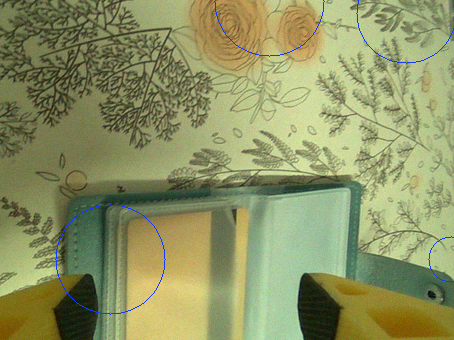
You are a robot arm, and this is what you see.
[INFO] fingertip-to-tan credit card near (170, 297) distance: 4.6 cm
